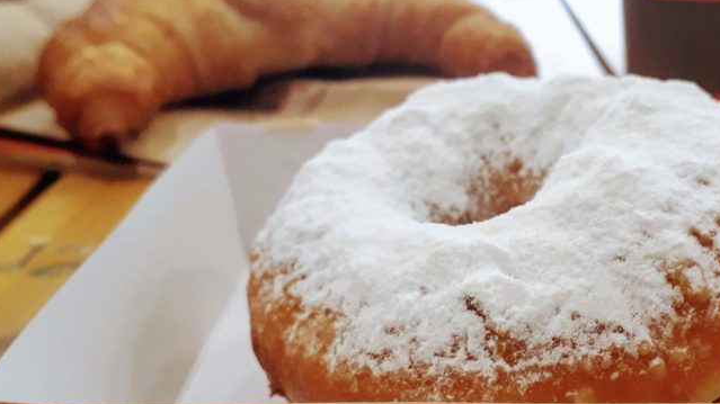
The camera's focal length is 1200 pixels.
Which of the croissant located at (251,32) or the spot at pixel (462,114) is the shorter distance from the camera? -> Looks like the spot at pixel (462,114).
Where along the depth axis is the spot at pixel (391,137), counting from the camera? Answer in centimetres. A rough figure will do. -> Its depth is about 25cm.
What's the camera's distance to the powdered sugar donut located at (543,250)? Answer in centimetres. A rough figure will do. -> Looks like 19cm.
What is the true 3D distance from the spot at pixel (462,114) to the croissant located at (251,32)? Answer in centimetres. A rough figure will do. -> It comes to 14cm.
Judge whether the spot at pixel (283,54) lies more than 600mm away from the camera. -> no
